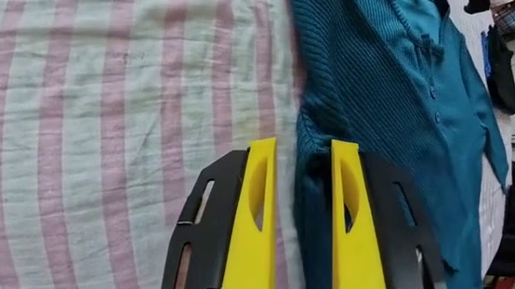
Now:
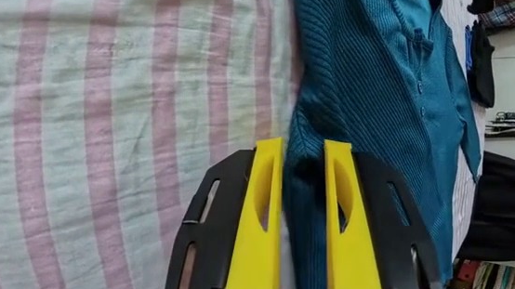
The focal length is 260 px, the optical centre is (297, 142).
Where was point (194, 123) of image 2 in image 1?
[199, 123]
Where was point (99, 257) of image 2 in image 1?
[107, 241]
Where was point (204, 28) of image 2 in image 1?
[208, 39]
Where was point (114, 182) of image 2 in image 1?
[124, 172]
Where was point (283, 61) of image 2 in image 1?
[284, 68]
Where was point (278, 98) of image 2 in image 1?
[281, 102]
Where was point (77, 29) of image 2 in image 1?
[96, 42]
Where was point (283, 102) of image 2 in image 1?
[286, 106]
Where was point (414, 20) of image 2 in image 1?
[420, 27]
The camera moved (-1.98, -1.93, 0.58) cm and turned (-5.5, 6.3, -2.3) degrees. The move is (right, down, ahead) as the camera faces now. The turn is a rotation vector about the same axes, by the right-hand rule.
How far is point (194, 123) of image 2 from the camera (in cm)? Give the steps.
In image 1: (199, 123)
Lens distortion: small
With the camera's turn undone = (199, 123) rotated by (5.5, -6.3, 2.3) degrees = (165, 91)
Parallax in y = 91 - 123 = -32 px
Pixels from centre = 91 - 142 = -51 px
Depth = (focal length * move down - pixels from centre * move ahead) / parallax = (260 * (-1.93) - (-51) * 0.58) / (-32) = (-501.8 - (-29.58)) / (-32) = -472.22 / (-32) = 14.8 cm
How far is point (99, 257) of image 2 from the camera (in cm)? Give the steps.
In image 1: (107, 241)
Lens distortion: too large to triangulate
Depth ~ 10.5 cm
